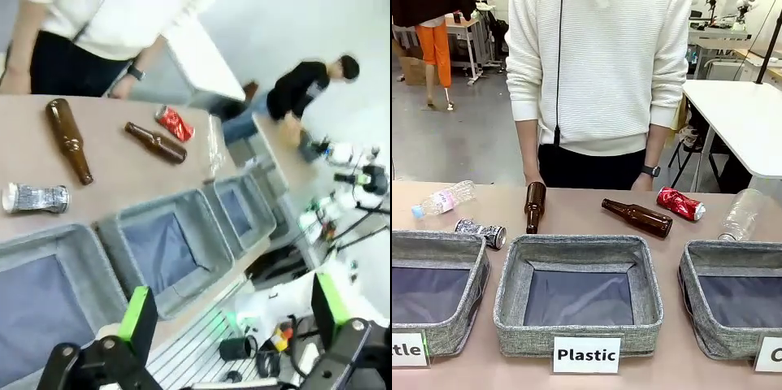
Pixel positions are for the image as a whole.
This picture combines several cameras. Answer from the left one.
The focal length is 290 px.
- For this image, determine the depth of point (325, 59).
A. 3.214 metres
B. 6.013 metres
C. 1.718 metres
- A.
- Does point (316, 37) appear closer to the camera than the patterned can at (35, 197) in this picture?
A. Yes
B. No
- B.
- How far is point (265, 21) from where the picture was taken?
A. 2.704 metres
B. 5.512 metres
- A.
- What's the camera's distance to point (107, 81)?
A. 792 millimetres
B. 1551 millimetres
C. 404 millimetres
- A.
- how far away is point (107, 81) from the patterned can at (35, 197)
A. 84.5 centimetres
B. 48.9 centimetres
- B.
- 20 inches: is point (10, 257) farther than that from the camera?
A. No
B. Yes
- A.
